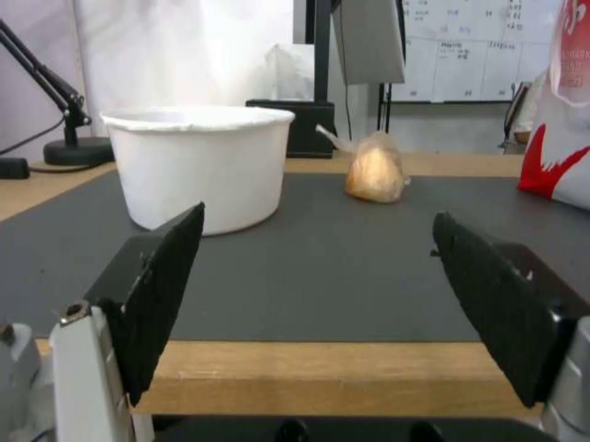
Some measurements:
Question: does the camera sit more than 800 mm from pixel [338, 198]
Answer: No

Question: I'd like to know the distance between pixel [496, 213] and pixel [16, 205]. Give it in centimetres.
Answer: Approx. 63.9 cm

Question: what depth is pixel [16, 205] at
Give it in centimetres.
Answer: Approx. 38.6 cm

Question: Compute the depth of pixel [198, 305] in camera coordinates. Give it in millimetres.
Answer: Approx. 229 mm

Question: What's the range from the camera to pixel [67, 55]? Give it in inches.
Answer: Approx. 27.7 in

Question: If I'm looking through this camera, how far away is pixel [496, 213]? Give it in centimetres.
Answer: Approx. 39.9 cm

